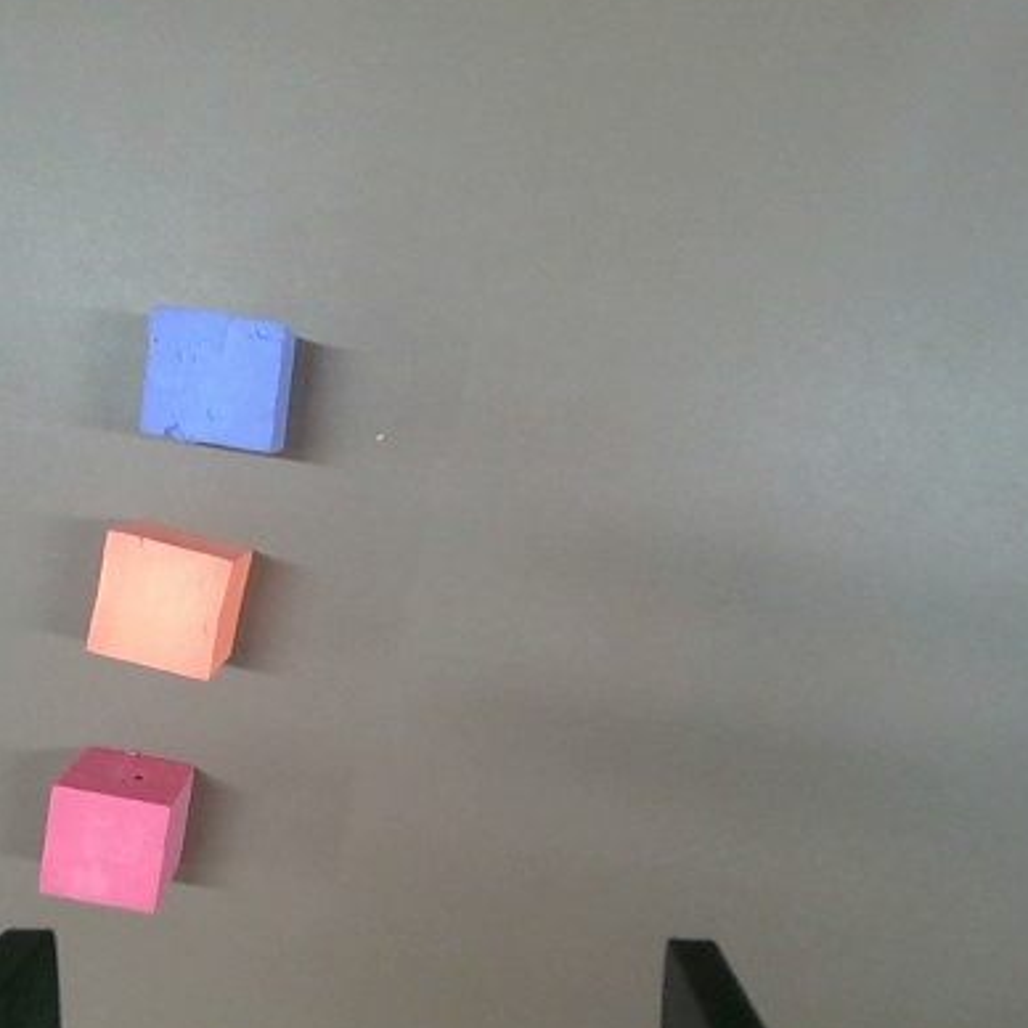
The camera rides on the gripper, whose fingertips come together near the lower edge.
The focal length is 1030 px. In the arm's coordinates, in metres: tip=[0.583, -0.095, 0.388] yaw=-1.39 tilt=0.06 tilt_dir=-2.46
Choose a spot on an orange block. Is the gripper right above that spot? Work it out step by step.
Orange block: pixel (168, 602)
Going straight down, the gripper lands at: (386, 619)
Error right in the image: about -0.104 m
Error up in the image: about 0.019 m
Image right, in the arm's axes = (cos(yaw), sin(yaw)) = (cos(-1.39), sin(-1.39)) = (0.180, -0.984)
Image up, in the arm's axes = (-sin(yaw), cos(yaw)) = (0.984, 0.180)
Move = error right * image right + error up * image up = -0.104 * (0.180, -0.984) + 0.019 * (0.984, 0.180) = (0.000, 0.106) m
Target = tip + move = (0.583, -0.095) + (0.000, 0.106) = (0.583, 0.011) m
Distance to move = sqrt(0.000^2 + 0.106^2) = 0.106 m
Lined up (within 0.02 m)? 0.106 >= 0.02, so no
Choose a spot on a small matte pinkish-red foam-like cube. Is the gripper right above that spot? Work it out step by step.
Small matte pinkish-red foam-like cube: pixel (120, 801)
Going straight down, the gripper lands at: (386, 619)
Error right in the image: about -0.134 m
Error up in the image: about -0.081 m
Image right, in the arm's axes = (cos(yaw), sin(yaw)) = (cos(-1.39), sin(-1.39)) = (0.180, -0.984)
Image up, in the arm's axes = (-sin(yaw), cos(yaw)) = (0.984, 0.180)
Move = error right * image right + error up * image up = -0.134 * (0.180, -0.984) + (-0.081) * (0.984, 0.180) = (-0.104, 0.117) m
Target = tip + move = (0.583, -0.095) + (-0.104, 0.117) = (0.479, 0.022) m
Distance to move = sqrt((-0.104)^2 + 0.117^2) = 0.157 m
Lined up (within 0.02 m)? 0.157 >= 0.02, so no
